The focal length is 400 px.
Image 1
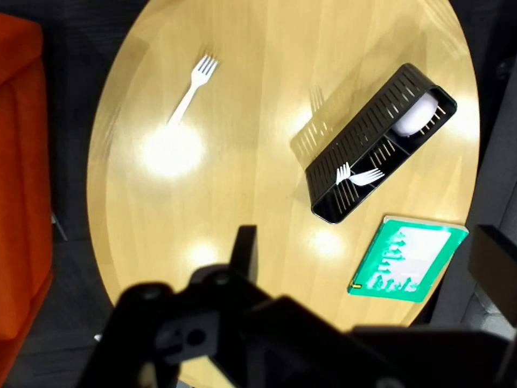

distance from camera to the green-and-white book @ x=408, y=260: 34 inches.
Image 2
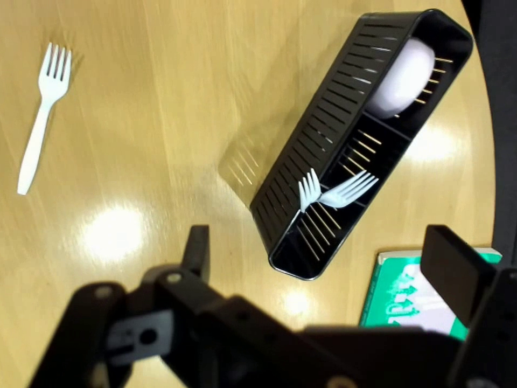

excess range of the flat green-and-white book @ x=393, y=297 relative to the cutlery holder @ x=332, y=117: 8 inches.
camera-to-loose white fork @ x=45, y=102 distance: 14 inches.
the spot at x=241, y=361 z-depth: 3 inches.
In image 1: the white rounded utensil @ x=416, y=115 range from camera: 22 inches.
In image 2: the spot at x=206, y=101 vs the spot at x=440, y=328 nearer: The spot at x=206, y=101.
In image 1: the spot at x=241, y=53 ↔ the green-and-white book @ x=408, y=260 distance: 23 inches.
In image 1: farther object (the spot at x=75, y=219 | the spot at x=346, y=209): The spot at x=75, y=219.
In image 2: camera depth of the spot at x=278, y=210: 16 inches.
